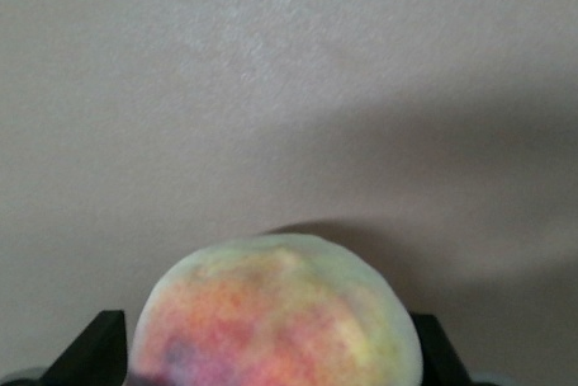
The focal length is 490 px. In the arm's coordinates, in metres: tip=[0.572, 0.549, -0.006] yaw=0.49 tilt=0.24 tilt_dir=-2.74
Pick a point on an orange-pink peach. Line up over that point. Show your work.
Orange-pink peach: at (276, 342)
Spot straight below the gripper: (272, 325)
Error right in the picture ≈ 0.017 m
Error up in the picture ≈ 0.023 m (measured in the arm's xy plane; from this camera angle, the point appears below the landing spot)
Picture right, in the arm's axes = (cos(yaw), sin(yaw)) = (cos(0.49), sin(0.49)) = (0.882, 0.471)
Picture up, in the arm's axes = (-sin(yaw), cos(yaw)) = (-0.471, 0.882)
Move = error right × picture right + error up × picture up = 0.017 × (0.882, 0.471) + 0.023 × (-0.471, 0.882) = (0.004, 0.028) m
Goal = tip + move = (0.572, 0.549) + (0.004, 0.028) = (0.576, 0.577) m
Length of the move = √(0.004² + 0.028²) = 0.028 m
Lined up to begin with (within 0.02 m)? 0.028 ≥ 0.02, so no
